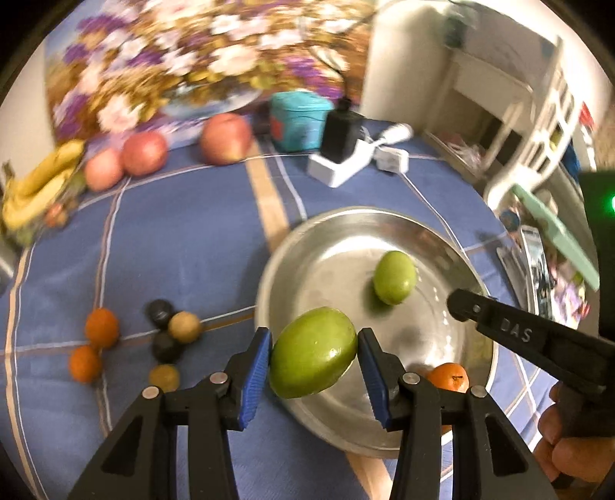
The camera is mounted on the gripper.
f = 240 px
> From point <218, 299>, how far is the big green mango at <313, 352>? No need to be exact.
124 millimetres
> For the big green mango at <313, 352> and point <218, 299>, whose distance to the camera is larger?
point <218, 299>
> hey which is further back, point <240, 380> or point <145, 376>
point <145, 376>
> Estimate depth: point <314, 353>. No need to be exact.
103 millimetres
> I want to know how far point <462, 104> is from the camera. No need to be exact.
466 millimetres
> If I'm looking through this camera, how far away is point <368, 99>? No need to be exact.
431 millimetres
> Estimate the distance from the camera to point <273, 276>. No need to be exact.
182 millimetres
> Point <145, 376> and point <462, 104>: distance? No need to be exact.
892 millimetres
